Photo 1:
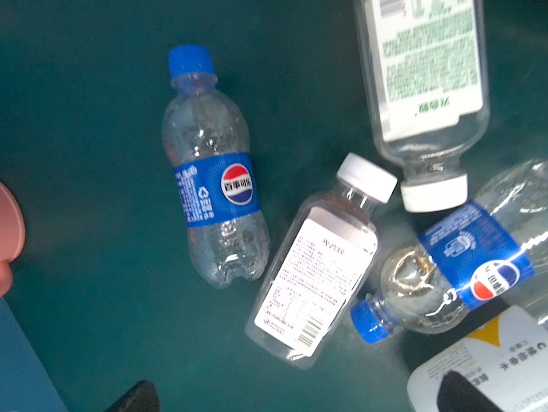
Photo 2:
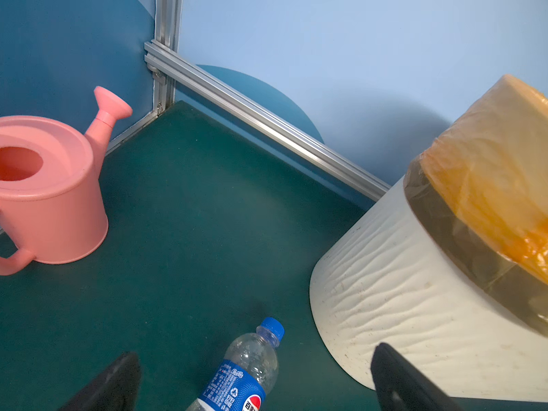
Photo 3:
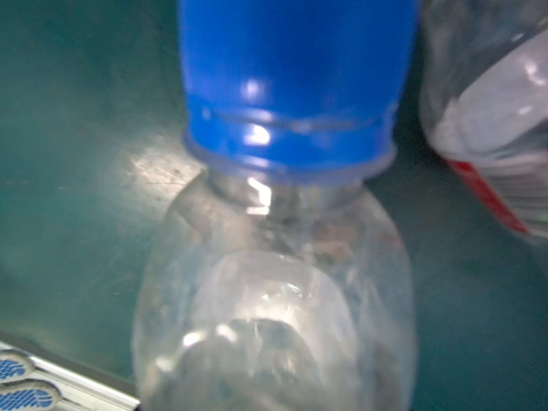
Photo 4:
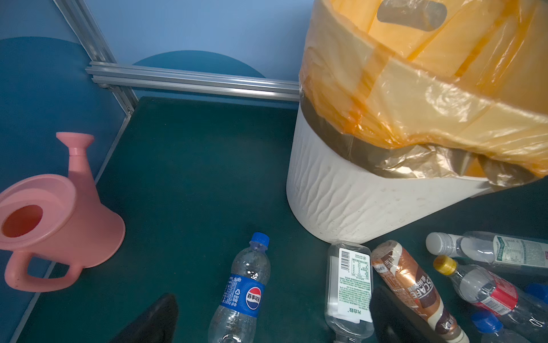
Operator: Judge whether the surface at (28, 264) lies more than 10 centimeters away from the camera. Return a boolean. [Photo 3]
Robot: True
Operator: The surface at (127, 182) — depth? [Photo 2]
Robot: Roughly 33 centimeters.
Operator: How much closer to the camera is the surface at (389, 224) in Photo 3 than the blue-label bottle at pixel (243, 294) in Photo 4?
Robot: 15 centimeters.
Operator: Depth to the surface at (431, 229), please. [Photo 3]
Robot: Roughly 12 centimeters.
